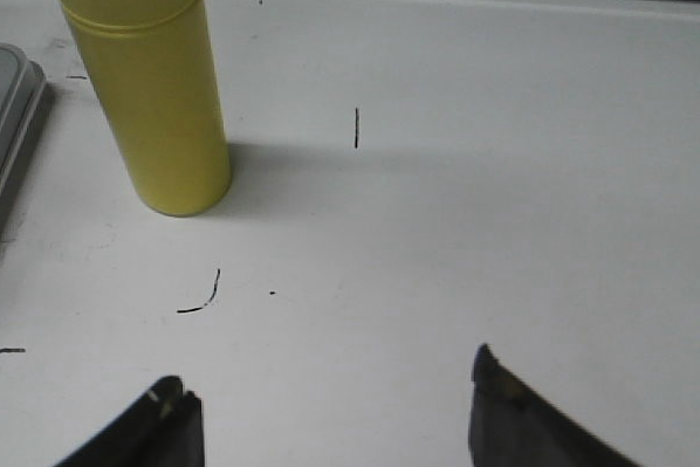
What's the range from the camera to the bottle?
It's roughly 11 inches from the lens.

Compute the x-y correction (tool frame, no approach) needed to point the gripper at the bottle.
Roughly 3 inches left and 2 inches up.

